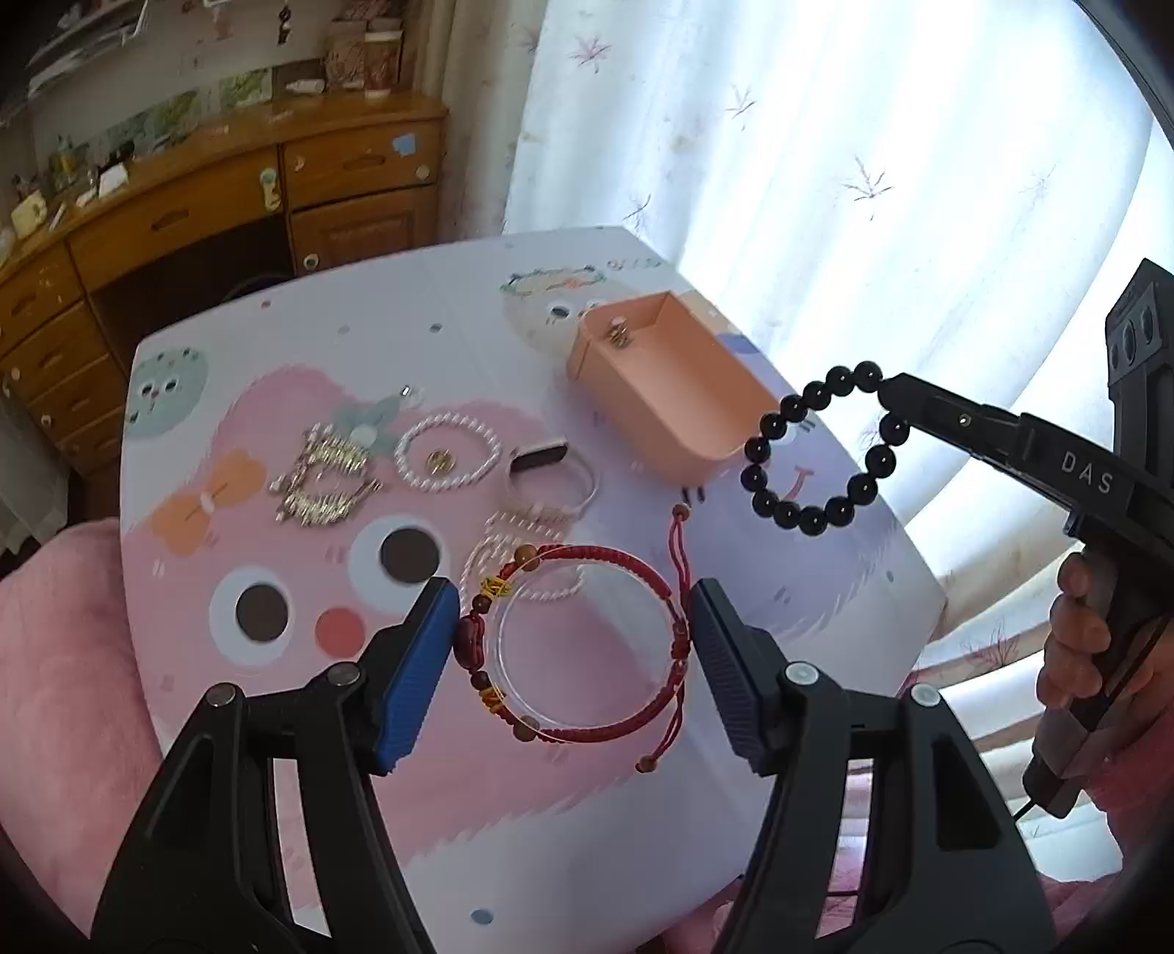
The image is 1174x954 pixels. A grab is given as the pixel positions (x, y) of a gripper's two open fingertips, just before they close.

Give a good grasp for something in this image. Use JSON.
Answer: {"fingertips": [[486, 471], [577, 453]]}

